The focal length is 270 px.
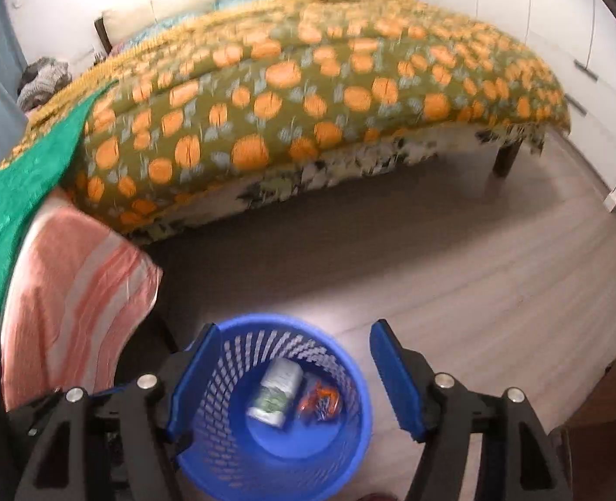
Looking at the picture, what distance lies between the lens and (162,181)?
33.9 centimetres

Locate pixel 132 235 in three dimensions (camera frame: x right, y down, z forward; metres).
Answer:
(-0.393, -0.038, 0.506)

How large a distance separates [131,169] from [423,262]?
0.64 m

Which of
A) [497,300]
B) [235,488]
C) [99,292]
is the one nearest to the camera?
[235,488]

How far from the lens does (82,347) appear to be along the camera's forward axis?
0.753ft

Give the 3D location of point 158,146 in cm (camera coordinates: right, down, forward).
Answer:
(-21.5, -15.4, 32.4)

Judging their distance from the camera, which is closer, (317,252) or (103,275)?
(103,275)

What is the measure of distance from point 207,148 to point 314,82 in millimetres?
180

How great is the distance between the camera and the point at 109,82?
0.49 meters

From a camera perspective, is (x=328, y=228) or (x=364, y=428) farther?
(x=328, y=228)

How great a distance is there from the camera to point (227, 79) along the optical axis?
32.4cm

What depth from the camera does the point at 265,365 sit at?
1.493ft

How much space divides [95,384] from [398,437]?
539 millimetres

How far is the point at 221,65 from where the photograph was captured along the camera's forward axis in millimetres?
325

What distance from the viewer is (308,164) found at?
0.50 meters

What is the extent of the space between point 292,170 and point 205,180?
0.20m

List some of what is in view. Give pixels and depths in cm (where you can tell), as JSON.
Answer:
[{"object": "blue plastic wastebasket", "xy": [355, 450], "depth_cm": 23.0}, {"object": "low bed", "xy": [294, 106], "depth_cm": 33.0}, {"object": "olive quilt", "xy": [337, 75], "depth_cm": 32.9}, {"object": "pink striped towel", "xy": [76, 297], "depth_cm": 23.8}, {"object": "pillow", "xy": [132, 18]}]

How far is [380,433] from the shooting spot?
42.6 cm
